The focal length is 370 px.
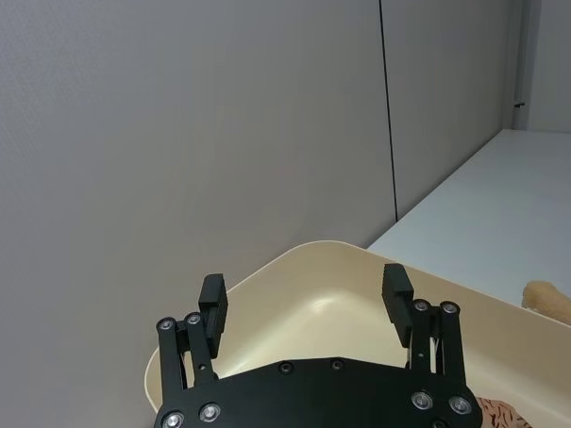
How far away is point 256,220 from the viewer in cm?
37.1

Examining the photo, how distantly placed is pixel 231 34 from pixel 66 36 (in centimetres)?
13.3

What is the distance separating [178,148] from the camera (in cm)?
29.9

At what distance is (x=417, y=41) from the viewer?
1.773 feet

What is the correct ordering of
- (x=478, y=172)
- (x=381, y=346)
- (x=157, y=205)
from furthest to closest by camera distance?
(x=478, y=172)
(x=381, y=346)
(x=157, y=205)

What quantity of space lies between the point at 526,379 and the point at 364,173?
286 millimetres

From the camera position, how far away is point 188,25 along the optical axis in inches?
11.33

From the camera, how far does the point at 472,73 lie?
2.268 feet

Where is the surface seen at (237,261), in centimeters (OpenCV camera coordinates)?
(-4.8, 4.7, 36.8)

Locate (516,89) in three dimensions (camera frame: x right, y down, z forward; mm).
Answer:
(531, -287, 846)

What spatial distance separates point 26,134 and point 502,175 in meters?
0.724

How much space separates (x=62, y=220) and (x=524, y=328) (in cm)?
35.9

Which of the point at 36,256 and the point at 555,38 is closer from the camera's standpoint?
the point at 36,256

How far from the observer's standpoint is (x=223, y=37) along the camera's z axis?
31.2 centimetres

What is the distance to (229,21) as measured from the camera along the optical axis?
315 millimetres

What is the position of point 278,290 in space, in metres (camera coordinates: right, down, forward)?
(-0.007, 0.082, 0.399)

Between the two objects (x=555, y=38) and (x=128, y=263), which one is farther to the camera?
(x=555, y=38)

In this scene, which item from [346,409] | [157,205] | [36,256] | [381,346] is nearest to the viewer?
[346,409]

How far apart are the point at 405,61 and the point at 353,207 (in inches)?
8.88

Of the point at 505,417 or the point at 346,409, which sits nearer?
the point at 346,409

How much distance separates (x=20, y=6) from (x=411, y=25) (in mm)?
477

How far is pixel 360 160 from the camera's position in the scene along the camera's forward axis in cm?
48.4

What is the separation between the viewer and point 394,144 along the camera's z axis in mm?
544
